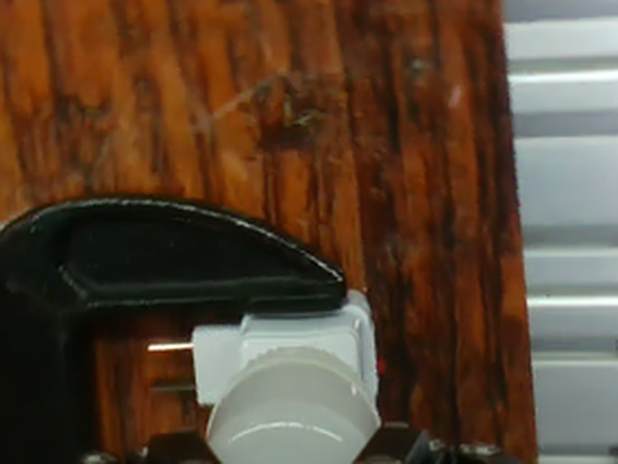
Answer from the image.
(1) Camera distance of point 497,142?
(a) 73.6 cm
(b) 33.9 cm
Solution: b
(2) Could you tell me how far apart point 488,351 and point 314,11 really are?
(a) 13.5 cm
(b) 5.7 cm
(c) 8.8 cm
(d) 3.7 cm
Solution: a
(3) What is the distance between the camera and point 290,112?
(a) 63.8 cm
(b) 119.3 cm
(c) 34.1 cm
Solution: c
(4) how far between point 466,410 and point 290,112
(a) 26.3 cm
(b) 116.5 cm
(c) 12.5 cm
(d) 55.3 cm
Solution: c
